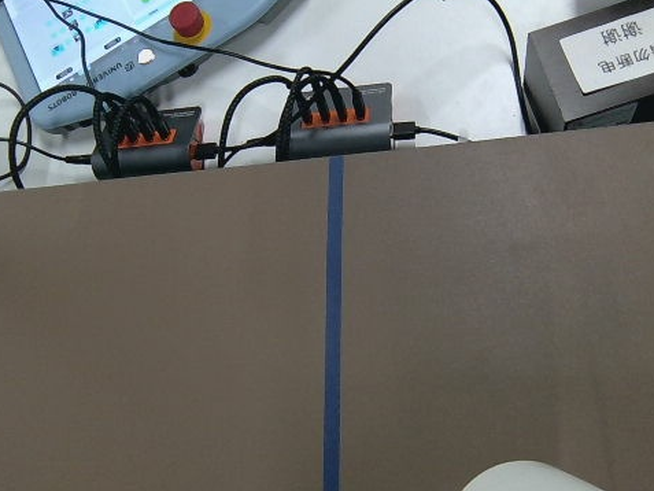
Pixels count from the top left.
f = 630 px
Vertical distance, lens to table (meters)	0.380
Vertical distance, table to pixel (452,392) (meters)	0.000
